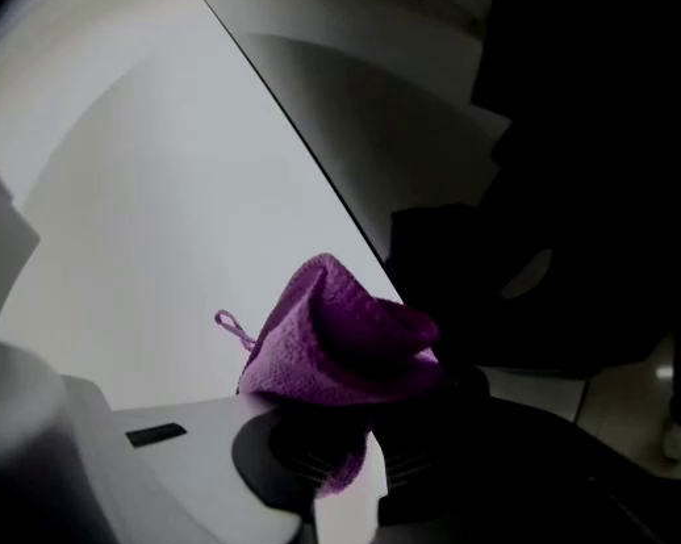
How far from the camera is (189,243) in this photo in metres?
0.19

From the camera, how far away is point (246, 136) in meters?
0.20

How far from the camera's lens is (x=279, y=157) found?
0.20 m

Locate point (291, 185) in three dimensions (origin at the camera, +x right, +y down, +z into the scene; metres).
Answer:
(-0.054, -0.091, 0.202)

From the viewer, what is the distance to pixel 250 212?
7.80 inches

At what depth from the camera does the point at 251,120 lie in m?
0.20

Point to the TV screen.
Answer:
(576,193)

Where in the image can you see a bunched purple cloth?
[339, 346]

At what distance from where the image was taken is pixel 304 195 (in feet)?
0.66

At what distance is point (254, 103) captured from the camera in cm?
20.8

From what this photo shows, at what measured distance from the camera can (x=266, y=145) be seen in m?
0.20
